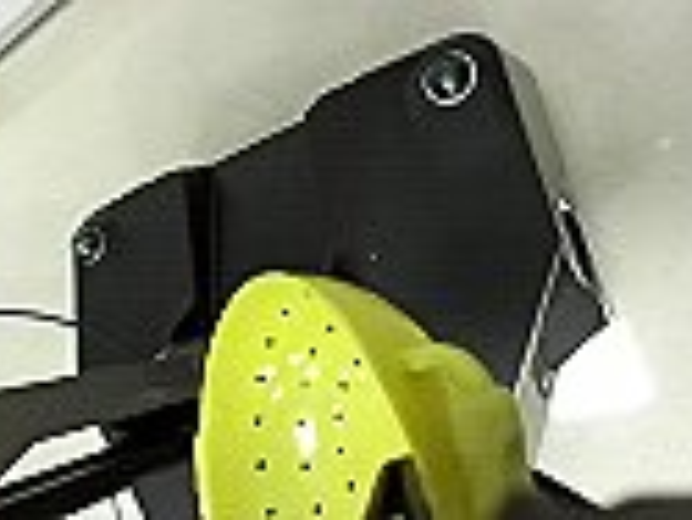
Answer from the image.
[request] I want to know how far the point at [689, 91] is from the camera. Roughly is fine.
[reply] 63 centimetres.
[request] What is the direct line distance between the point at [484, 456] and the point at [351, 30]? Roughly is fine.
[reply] 87 centimetres.
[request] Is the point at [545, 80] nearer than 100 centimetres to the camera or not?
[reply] Yes.
